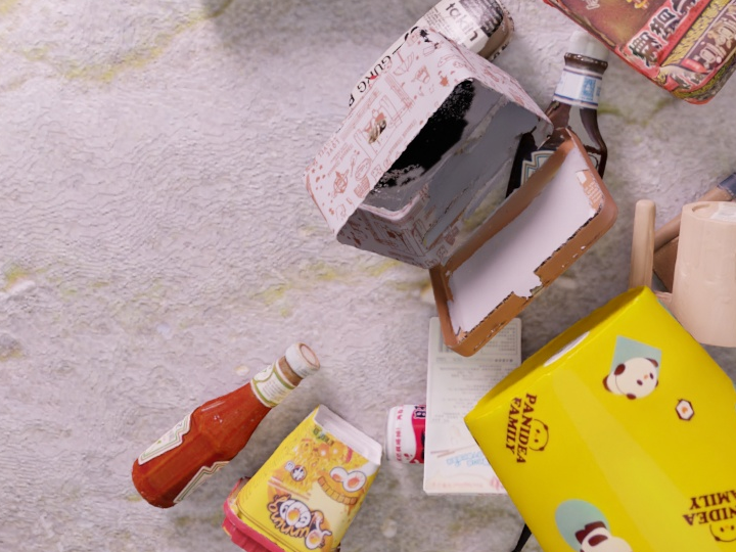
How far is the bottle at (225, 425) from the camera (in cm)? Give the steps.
Edges: (139, 494), (314, 354)
True size: about 21.0 cm
Apparent size = sqrt((314 - 139)^2 + (494 - 354)^2) = 224 px
Focal length: about 940 px
Distance = focal length * true size / apparent size = 940 * 21.0 / 224 = 88.1 cm
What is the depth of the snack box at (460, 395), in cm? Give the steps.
Edges: (435, 317), (430, 494)
True size: about 15.8 cm
Apparent size = sqrt((435 - 430)^2 + (494 - 317)^2) = 177 px
Distance = focal length * true size / apparent size = 940 * 15.8 / 177 = 83.9 cm
